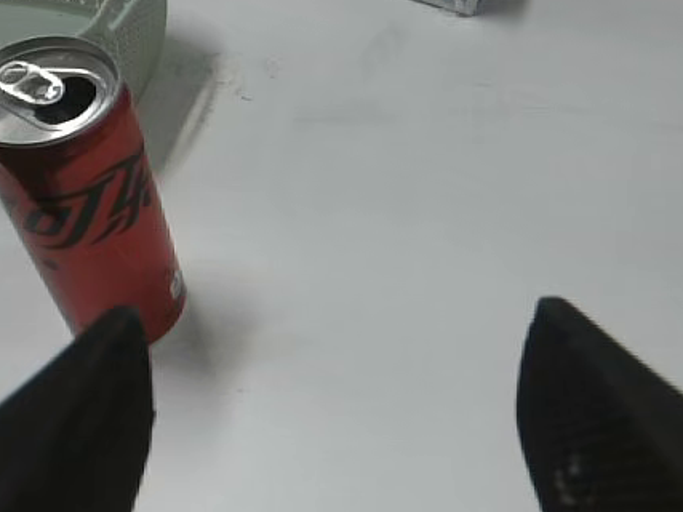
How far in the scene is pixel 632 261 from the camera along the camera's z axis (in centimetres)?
40.4

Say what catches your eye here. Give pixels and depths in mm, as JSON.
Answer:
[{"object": "cola", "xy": [80, 208], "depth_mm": 283}]

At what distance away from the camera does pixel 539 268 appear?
1.320 ft

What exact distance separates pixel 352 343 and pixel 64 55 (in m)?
0.184

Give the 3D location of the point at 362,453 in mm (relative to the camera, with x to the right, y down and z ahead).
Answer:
(9, 86, 348)

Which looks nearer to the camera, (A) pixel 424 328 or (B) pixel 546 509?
(B) pixel 546 509

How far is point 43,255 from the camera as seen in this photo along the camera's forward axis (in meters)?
0.302

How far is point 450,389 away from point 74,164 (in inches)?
7.69

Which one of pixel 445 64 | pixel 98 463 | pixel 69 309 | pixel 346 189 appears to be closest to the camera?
pixel 98 463

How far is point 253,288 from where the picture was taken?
1.298 feet

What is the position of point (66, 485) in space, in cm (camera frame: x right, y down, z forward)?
(-3.0, 2.5, 8.8)

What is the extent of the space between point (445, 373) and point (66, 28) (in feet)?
1.108

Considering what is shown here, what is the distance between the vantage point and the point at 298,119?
1.517 ft

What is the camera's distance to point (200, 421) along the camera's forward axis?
0.357 metres

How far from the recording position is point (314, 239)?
0.413 metres

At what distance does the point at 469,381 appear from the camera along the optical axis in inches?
14.47

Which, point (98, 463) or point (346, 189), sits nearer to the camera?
point (98, 463)

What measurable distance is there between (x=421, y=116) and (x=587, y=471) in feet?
1.251
